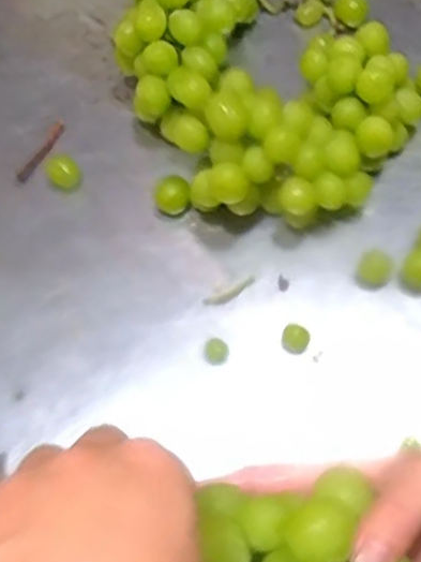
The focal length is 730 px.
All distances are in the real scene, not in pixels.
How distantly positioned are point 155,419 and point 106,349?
67 millimetres

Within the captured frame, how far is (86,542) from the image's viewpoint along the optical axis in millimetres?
186

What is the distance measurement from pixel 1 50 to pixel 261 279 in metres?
0.321

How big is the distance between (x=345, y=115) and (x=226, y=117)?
0.096 meters

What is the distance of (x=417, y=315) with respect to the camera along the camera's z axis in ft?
1.729

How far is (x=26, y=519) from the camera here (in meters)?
0.199

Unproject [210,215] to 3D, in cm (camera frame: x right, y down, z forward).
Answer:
(0.1, -5.2, 60.3)

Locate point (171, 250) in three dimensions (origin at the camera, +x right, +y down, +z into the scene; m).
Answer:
(-0.029, -0.023, 0.582)

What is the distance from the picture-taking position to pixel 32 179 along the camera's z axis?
62.1 cm

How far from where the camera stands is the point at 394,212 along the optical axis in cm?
57.5

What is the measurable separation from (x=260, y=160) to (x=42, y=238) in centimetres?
18.4

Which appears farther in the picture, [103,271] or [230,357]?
[103,271]

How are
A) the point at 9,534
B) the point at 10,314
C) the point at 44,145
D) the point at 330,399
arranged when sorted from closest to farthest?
1. the point at 9,534
2. the point at 330,399
3. the point at 10,314
4. the point at 44,145

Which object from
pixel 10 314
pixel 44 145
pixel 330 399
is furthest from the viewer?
pixel 44 145

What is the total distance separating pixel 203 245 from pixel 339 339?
0.456 feet

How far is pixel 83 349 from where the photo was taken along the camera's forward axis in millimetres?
533

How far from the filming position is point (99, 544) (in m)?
0.186

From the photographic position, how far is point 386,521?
253mm

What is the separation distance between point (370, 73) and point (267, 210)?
13.4 cm

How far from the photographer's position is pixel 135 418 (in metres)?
0.500

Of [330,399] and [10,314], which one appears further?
[10,314]

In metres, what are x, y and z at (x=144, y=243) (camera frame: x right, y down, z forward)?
(-0.050, -0.028, 0.586)

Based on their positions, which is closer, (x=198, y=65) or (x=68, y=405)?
(x=68, y=405)
